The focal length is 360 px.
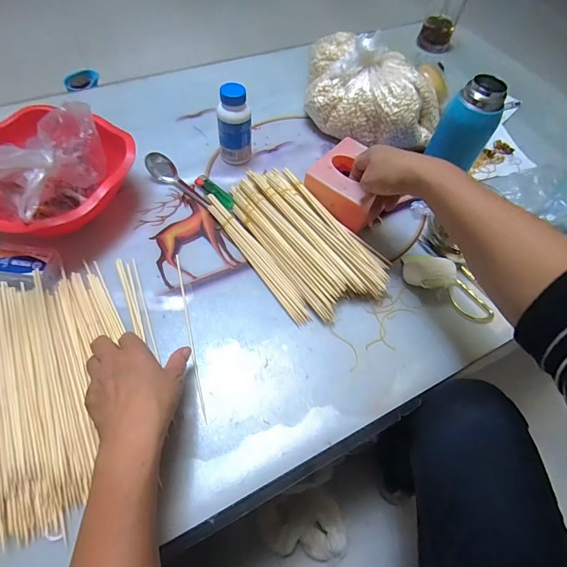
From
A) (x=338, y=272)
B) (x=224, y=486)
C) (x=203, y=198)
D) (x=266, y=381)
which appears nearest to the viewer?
(x=224, y=486)

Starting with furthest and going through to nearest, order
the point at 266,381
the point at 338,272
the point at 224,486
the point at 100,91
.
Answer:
the point at 100,91
the point at 338,272
the point at 266,381
the point at 224,486

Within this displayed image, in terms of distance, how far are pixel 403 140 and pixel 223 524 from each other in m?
0.655

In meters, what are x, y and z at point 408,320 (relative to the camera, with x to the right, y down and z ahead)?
(0.178, 0.053, 0.511)

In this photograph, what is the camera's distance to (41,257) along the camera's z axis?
1.635ft

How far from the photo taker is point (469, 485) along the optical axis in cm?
39.1

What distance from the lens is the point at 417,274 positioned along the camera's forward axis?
1.704 ft

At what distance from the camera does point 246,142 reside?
0.629 meters

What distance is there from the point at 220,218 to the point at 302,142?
0.843 feet

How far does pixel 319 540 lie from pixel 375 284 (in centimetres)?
54.4

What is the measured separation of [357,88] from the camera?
0.648m

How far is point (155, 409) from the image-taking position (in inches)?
12.71

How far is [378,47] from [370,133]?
0.142 m

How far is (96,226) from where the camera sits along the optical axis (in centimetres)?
56.0

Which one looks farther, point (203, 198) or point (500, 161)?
point (500, 161)

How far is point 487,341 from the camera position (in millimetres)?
508

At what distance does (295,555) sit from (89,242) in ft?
2.353

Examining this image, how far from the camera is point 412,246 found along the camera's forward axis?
0.595 m

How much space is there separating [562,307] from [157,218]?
541 mm

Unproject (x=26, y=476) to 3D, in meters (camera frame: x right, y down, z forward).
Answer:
(-0.266, 0.200, 0.372)

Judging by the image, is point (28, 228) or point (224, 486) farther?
point (28, 228)

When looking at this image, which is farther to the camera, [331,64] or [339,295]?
[331,64]

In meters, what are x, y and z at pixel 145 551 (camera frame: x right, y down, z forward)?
(-0.109, 0.211, 0.283)
